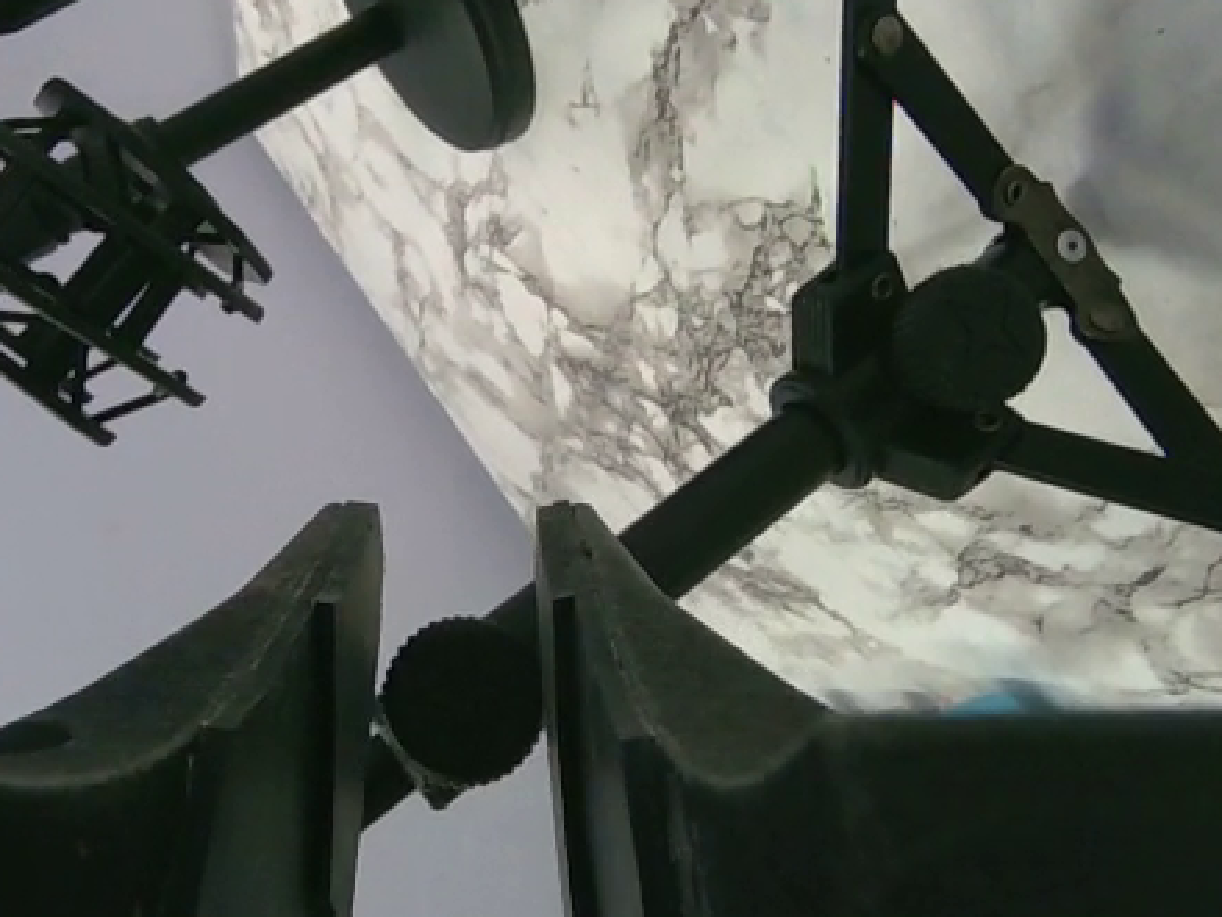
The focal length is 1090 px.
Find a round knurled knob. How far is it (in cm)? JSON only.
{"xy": [462, 684], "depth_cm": 14.2}
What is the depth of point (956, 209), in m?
0.231
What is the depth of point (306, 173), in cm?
70.1
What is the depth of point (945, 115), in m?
0.169
